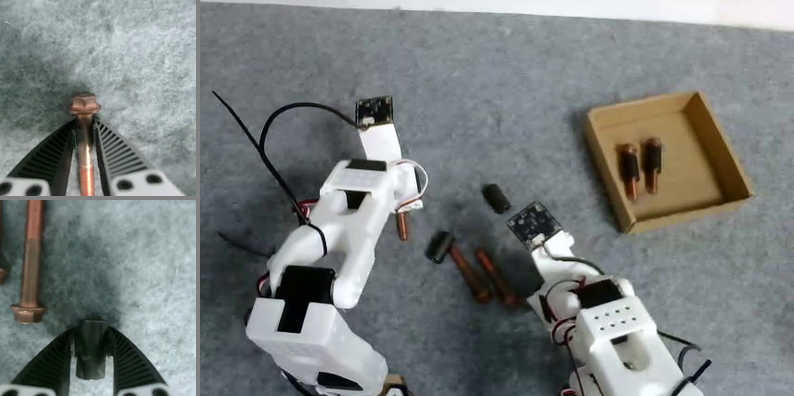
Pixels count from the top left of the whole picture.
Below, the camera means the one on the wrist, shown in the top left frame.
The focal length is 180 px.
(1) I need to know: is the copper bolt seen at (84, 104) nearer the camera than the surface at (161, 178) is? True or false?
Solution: false
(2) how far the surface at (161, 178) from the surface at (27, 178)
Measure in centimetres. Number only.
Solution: 5.4
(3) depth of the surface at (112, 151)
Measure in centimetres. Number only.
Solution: 9.3
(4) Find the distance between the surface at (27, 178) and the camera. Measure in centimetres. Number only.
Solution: 7.5
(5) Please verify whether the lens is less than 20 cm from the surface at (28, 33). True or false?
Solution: true
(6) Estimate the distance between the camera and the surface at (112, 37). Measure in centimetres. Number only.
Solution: 11.8
